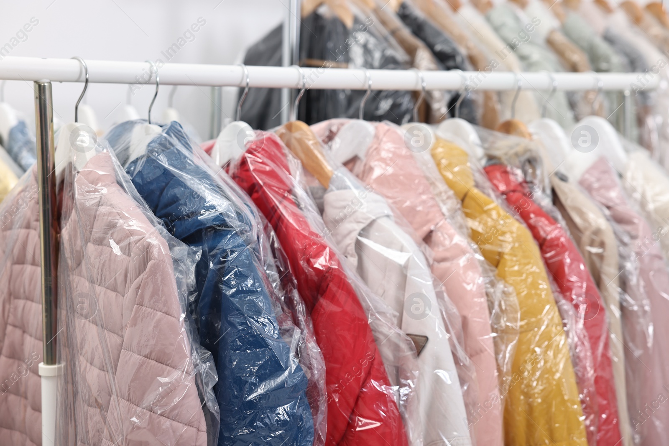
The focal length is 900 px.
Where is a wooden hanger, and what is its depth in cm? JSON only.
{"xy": [306, 141], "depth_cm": 155.4}
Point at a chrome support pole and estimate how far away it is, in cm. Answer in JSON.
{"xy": [47, 215], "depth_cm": 133.9}
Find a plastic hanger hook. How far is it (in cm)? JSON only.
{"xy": [84, 87], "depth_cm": 141.1}
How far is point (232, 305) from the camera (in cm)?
128.1
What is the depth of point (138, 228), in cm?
125.8
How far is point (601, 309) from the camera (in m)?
1.56
